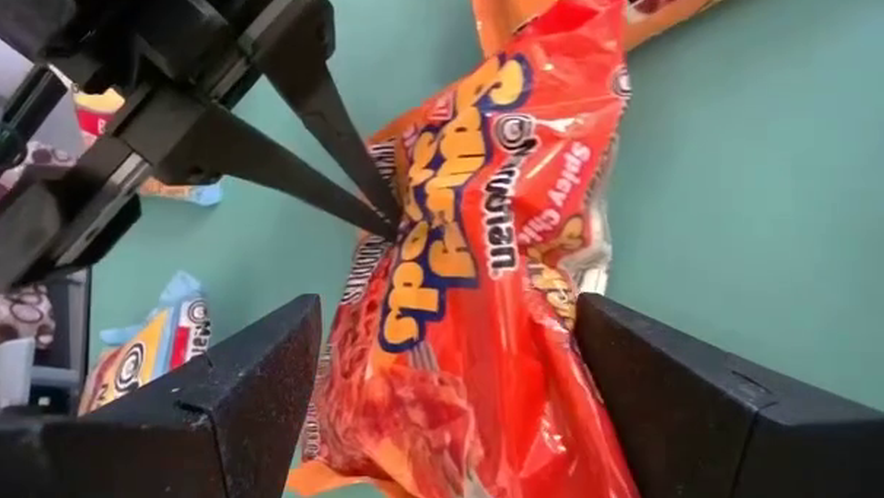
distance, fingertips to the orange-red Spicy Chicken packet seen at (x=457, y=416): 20 mm.
